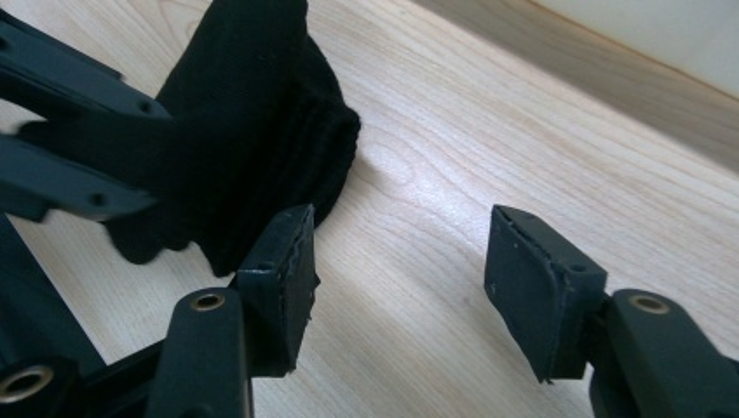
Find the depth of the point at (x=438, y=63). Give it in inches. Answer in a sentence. The point at (x=438, y=63) is at a depth of 6.2 inches.
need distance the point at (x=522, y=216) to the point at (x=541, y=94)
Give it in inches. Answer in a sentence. Between the point at (x=522, y=216) and the point at (x=541, y=94), the distance is 3.0 inches.
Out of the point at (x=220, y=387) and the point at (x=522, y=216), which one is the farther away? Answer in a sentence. Given the point at (x=220, y=387) and the point at (x=522, y=216), the farther one from the lens is the point at (x=522, y=216).
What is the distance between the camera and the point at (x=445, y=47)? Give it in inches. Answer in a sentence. Seen from the camera, the point at (x=445, y=47) lies at a depth of 6.2 inches.
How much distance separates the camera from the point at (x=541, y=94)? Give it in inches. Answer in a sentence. Measured from the camera, the point at (x=541, y=94) is 5.7 inches away.
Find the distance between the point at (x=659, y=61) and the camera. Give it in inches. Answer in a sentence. The distance between the lens and the point at (x=659, y=61) is 5.3 inches.
